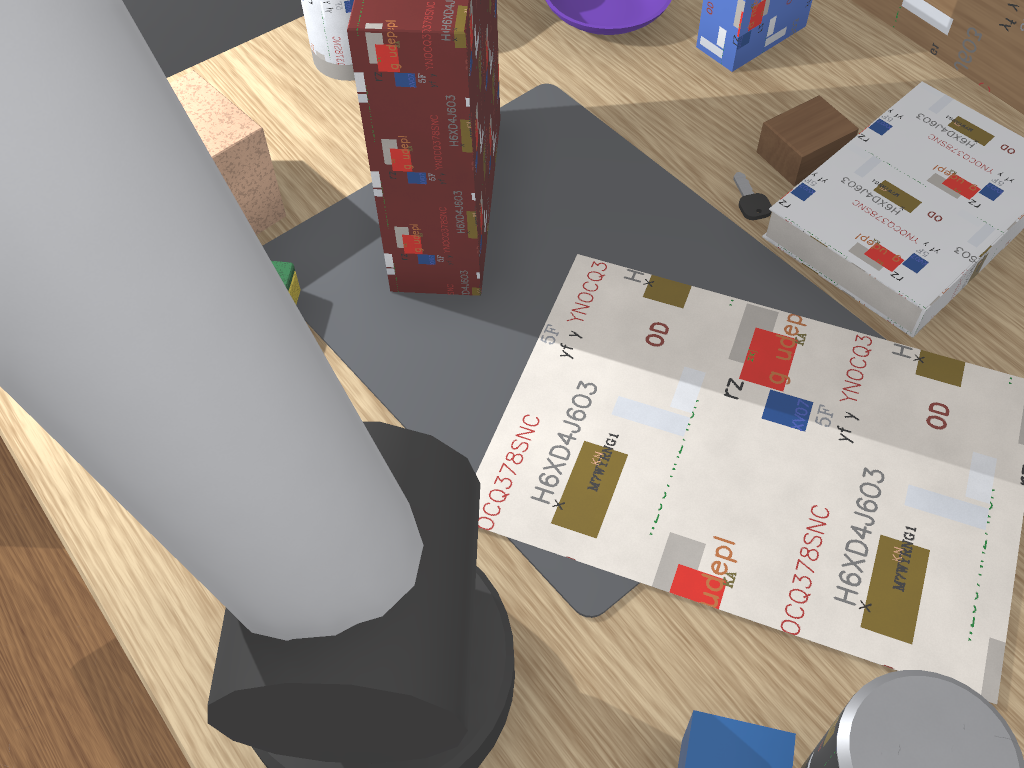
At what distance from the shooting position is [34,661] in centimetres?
125.7

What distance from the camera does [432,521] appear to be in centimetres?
46.2

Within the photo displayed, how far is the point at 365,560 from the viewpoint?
1.318 ft

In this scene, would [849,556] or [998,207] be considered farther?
[998,207]

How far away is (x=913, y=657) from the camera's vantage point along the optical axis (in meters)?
0.570

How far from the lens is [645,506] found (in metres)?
0.622

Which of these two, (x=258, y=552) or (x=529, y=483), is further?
(x=529, y=483)

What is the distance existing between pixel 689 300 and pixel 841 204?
0.120 meters

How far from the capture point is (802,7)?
83.8 centimetres

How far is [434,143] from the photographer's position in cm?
60.2

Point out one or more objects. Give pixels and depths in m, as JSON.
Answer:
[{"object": "book", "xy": [908, 207], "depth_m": 0.715}]

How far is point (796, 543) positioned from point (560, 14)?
17.83 inches

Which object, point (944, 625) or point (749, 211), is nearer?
point (944, 625)

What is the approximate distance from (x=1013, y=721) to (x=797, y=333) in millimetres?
254

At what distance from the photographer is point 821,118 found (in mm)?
760

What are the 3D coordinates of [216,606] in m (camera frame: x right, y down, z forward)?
(-0.160, 0.120, 0.594)

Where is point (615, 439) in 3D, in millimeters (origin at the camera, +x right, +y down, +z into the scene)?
(61, 33, 647)

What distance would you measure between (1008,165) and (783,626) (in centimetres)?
36.7
